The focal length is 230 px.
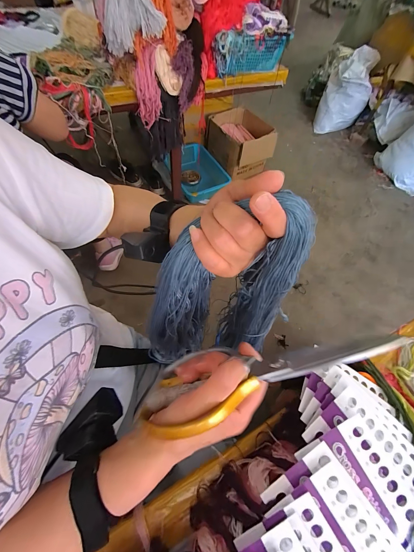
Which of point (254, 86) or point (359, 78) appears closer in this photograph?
point (254, 86)

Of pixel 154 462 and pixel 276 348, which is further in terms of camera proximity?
pixel 276 348

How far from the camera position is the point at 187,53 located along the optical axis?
75.1 centimetres

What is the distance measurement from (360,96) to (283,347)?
77.27 inches

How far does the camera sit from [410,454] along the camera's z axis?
28.5cm

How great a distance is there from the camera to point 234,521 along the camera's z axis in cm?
26.1

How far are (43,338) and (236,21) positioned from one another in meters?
1.170

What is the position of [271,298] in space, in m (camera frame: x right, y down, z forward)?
(0.059, 0.020, 0.218)

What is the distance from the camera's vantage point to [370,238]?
4.441 feet

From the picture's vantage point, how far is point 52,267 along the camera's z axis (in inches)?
8.34

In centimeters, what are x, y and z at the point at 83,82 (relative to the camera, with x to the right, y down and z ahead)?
(-40.3, -63.3, 72.7)

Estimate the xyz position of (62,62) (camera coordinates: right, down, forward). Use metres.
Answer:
(-0.480, -0.711, 0.736)

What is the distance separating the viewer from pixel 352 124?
6.428 ft

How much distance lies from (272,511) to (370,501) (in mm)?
101

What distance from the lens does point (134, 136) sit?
1.797 metres

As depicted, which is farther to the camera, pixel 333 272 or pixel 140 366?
pixel 333 272

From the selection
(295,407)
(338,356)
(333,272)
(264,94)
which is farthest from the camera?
(264,94)

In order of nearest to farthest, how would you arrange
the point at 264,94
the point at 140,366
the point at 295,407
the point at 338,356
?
1. the point at 338,356
2. the point at 295,407
3. the point at 140,366
4. the point at 264,94

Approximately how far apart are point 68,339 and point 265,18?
118.1 centimetres

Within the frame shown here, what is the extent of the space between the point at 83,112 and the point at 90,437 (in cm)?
95.3

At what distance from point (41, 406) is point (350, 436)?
0.307m

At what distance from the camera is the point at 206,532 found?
26.5 centimetres

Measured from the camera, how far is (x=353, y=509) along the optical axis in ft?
0.797
